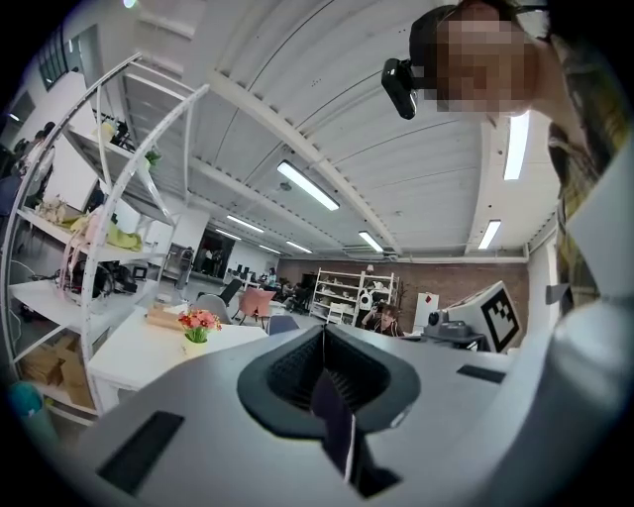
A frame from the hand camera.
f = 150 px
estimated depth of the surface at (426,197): 2.13 metres.
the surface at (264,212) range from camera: 4.13 metres.
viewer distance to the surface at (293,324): 1.38 metres.
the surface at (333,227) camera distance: 4.17 metres.
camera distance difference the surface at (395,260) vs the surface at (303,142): 2.89 metres.
